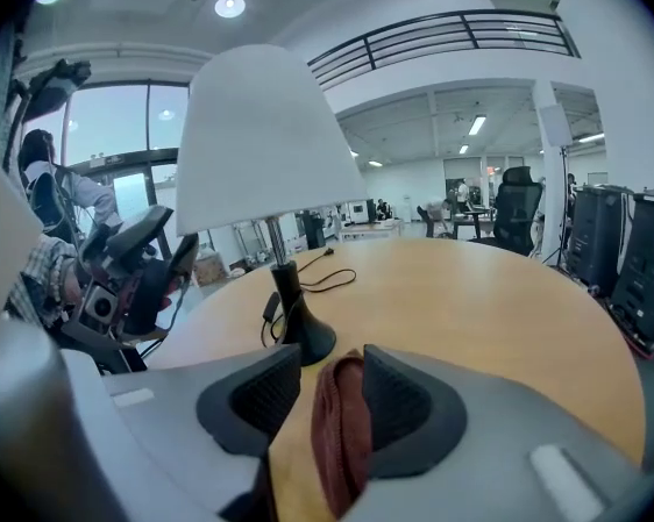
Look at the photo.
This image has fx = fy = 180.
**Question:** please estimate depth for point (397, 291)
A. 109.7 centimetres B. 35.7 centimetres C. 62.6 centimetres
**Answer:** B

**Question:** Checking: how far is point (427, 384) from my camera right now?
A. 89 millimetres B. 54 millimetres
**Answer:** B

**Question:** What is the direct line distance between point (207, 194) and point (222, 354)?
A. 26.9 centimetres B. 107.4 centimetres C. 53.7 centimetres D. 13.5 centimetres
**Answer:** A

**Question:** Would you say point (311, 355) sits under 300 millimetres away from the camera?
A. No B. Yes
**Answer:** B

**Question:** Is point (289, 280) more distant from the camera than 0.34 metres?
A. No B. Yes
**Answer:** A

